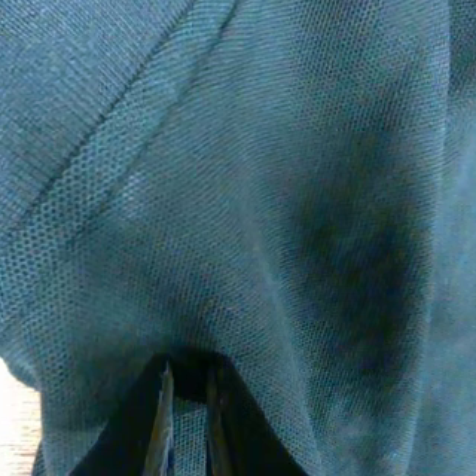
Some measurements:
How far apart are the jaw tips and the garment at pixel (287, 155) (centimeters)?
Answer: 5.6
